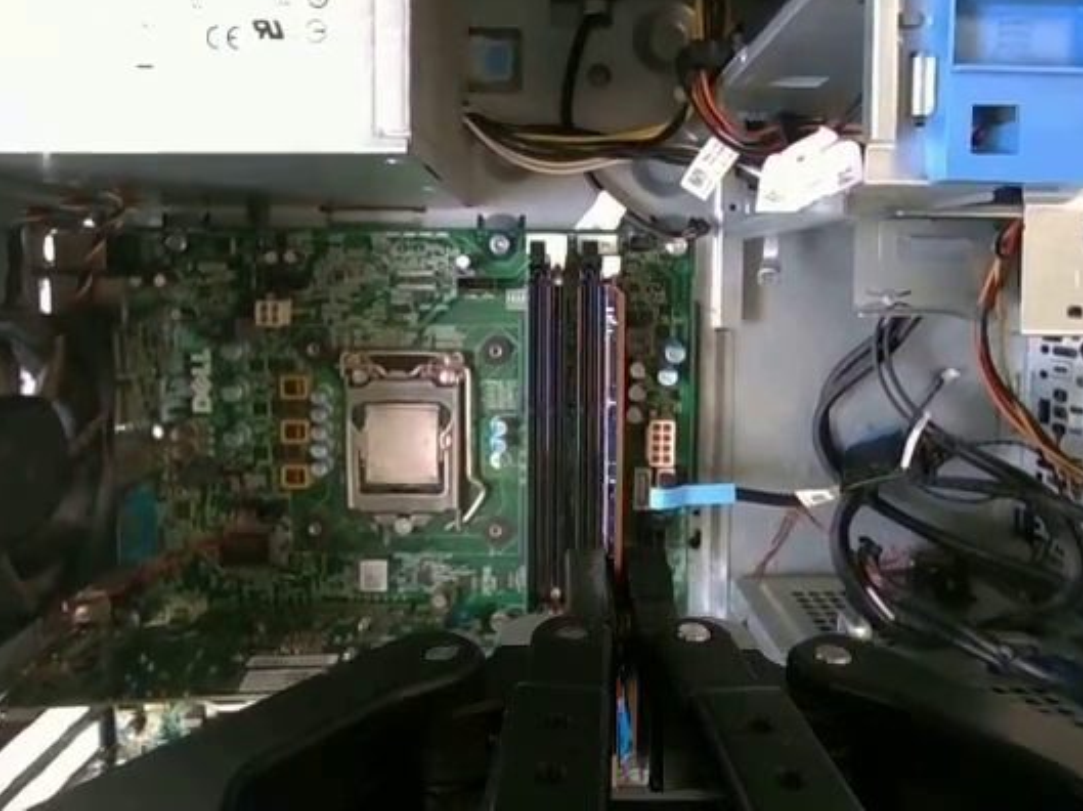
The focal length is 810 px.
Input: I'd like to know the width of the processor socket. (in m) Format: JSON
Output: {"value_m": 0.048}
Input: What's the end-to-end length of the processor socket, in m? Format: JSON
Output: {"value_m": 0.067}
